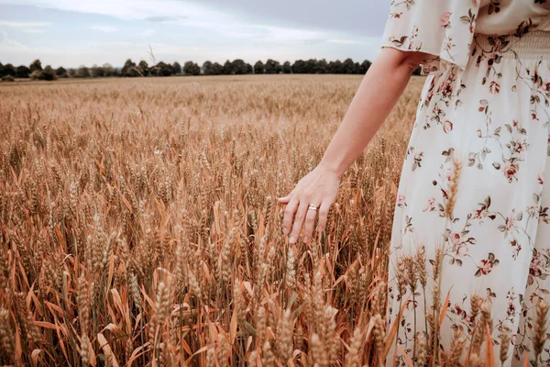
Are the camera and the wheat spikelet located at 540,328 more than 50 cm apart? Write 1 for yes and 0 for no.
1
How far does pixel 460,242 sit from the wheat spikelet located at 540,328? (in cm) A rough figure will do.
29
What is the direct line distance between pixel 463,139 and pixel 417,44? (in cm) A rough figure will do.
22
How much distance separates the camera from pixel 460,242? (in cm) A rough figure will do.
93
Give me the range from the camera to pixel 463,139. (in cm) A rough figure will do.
93
